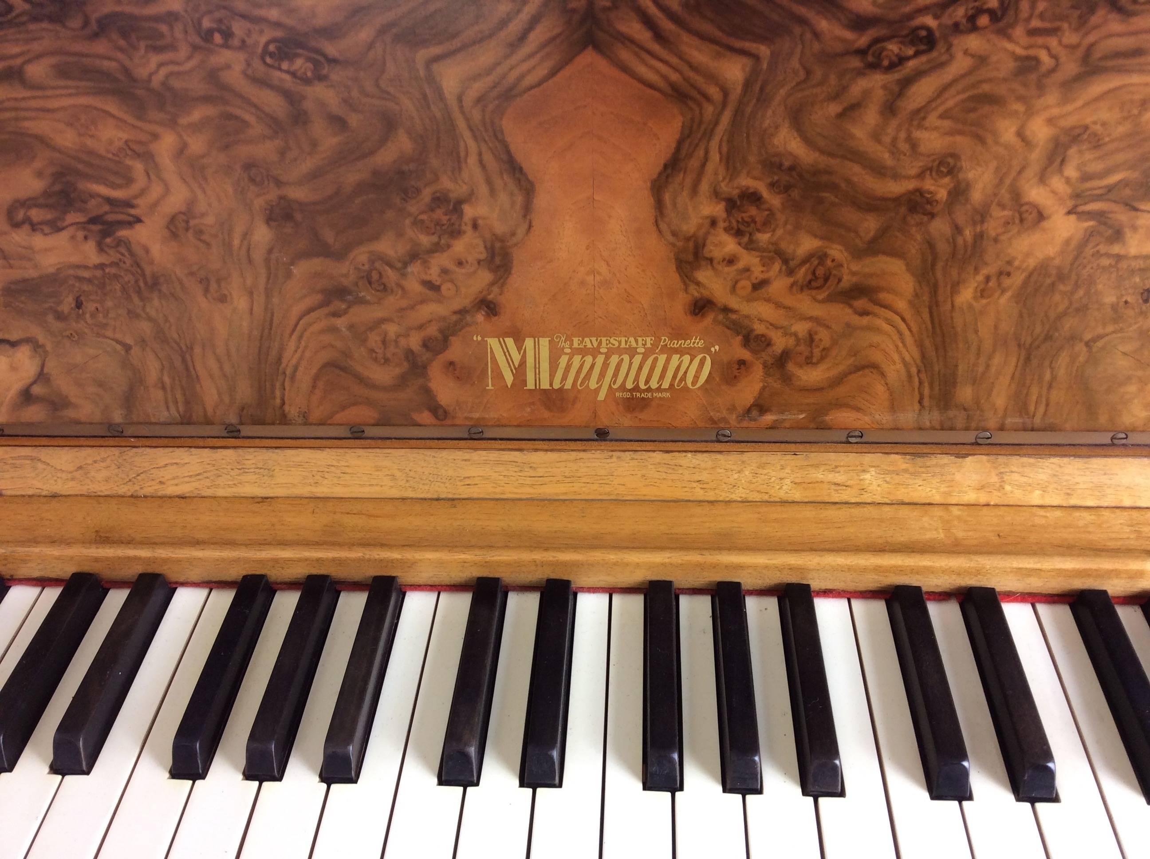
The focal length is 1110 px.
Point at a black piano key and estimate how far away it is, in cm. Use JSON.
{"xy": [1009, 698], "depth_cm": 40.3}
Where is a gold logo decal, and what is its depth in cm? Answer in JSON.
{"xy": [599, 362], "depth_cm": 43.6}
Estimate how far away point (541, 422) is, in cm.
45.0
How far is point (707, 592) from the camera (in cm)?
44.8
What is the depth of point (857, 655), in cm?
42.7
